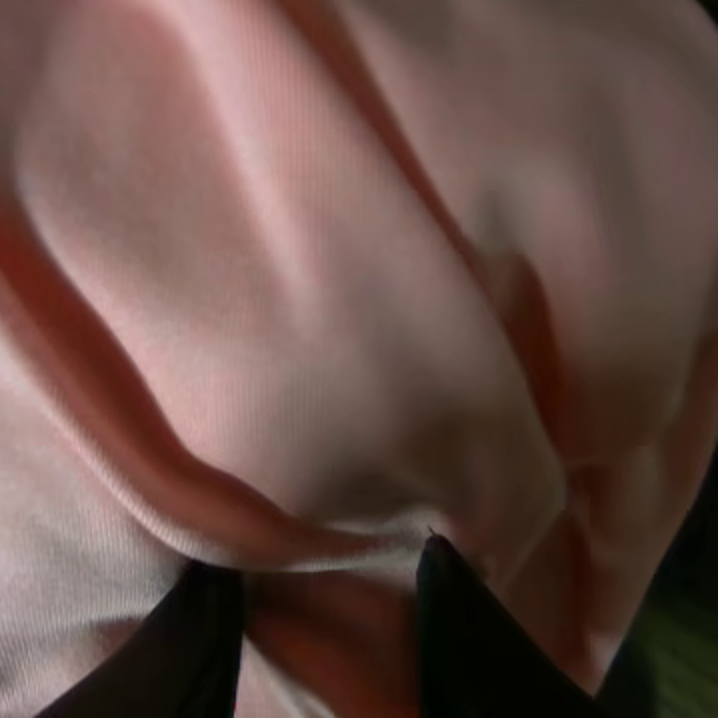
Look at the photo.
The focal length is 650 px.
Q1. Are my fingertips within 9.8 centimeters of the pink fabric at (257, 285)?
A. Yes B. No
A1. A

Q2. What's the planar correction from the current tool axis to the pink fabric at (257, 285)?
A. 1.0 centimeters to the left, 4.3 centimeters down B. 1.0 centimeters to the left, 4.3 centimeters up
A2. B

